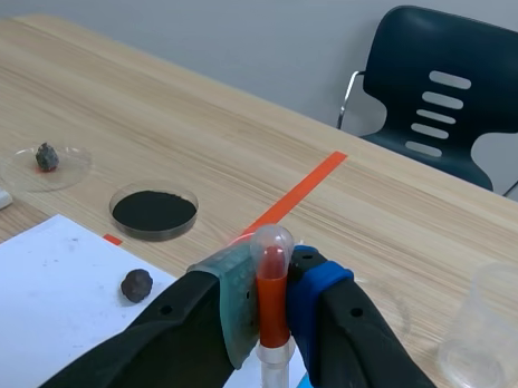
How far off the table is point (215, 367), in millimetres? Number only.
224

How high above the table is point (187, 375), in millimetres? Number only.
232

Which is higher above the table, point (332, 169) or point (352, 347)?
point (352, 347)

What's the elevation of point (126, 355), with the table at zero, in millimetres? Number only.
246

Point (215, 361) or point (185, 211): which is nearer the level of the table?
point (185, 211)

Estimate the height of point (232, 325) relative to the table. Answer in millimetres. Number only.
227

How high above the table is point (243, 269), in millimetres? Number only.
235

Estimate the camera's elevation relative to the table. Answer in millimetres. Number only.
310

